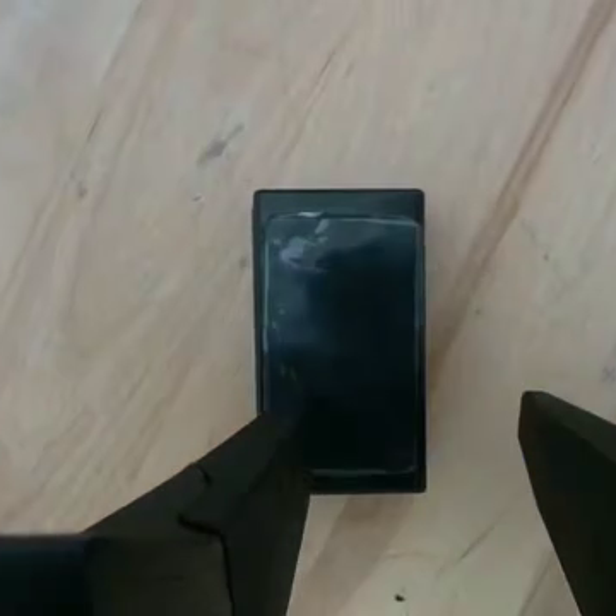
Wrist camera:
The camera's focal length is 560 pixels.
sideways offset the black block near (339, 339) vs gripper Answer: 0.014 meters to the left.
